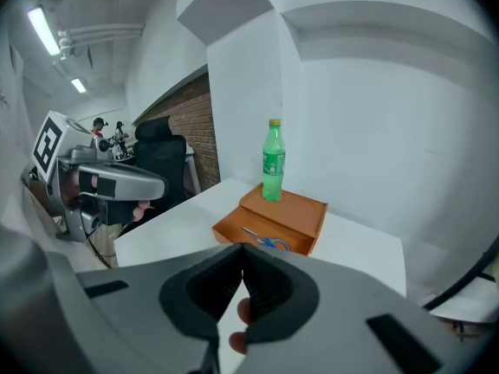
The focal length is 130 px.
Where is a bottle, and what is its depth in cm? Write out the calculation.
Location: (274, 161)
Edge pixels: (262, 160), (284, 160)
Span in pixels = 284 - 262 = 22 px
True span ≈ 5.7 cm
Depth = focal length × true span / span in pixels = 130 × 5.7 / 22 = 33.7 cm
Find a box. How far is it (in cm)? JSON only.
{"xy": [305, 218], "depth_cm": 32.5}
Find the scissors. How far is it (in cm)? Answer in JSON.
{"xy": [266, 241], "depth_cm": 33.4}
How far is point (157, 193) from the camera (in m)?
0.133
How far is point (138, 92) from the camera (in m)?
1.793
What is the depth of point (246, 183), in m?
0.643
